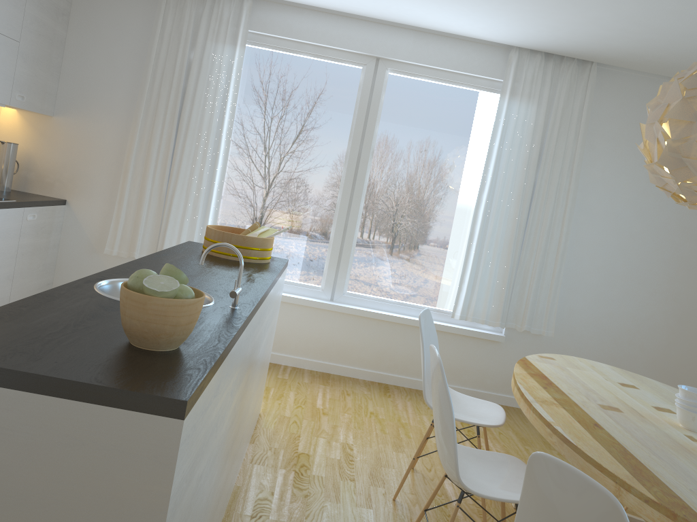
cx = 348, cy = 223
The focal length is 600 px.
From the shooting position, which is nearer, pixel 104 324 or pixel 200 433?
pixel 200 433

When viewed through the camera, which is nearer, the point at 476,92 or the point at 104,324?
the point at 104,324

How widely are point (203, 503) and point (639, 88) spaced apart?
4.29m

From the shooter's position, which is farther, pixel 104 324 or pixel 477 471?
pixel 477 471

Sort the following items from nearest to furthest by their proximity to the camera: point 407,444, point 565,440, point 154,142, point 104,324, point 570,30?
point 104,324 < point 565,440 < point 407,444 < point 570,30 < point 154,142

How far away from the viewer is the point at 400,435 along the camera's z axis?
371cm

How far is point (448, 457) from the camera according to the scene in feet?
6.99

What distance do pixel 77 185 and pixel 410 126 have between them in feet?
8.48

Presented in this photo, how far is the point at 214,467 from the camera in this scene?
1.84 meters

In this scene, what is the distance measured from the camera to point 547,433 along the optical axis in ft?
7.23

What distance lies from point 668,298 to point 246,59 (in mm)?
3758

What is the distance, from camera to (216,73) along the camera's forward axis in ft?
14.6

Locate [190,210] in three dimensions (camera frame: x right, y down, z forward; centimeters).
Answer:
(-118, -9, 449)

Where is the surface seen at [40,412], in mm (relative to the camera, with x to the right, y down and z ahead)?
(-611, 376, 1194)

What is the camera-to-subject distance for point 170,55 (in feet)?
14.7

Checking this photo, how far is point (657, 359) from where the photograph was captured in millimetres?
4713

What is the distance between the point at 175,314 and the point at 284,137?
3.35 m

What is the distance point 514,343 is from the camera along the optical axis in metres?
4.69

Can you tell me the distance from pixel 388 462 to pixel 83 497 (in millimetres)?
2351

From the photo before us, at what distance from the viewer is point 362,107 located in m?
4.62

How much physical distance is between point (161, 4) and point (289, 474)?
133 inches

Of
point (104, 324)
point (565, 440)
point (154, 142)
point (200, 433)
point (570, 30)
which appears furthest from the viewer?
point (154, 142)

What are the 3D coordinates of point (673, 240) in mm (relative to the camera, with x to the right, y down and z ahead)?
(2514, 133, 4660)
